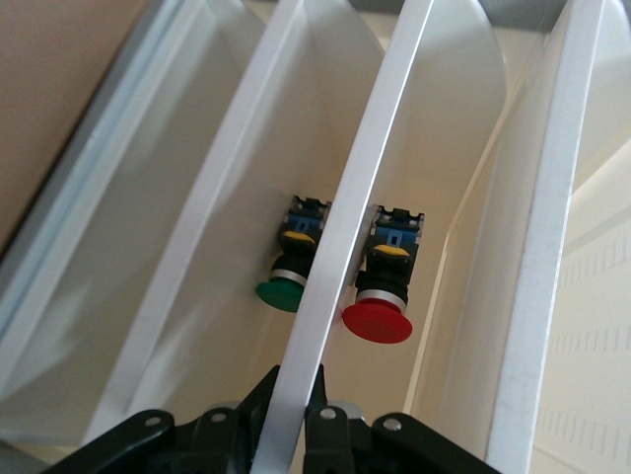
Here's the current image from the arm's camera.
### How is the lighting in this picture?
Rather dim, with soft shadows

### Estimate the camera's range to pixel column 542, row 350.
121mm

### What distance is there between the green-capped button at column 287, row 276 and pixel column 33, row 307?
133mm

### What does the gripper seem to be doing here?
Sorting or picking parts in divided compartments

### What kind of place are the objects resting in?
A white bin with upright dividers

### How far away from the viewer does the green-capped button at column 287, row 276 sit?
246mm

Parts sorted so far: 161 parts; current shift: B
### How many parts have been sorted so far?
161 parts

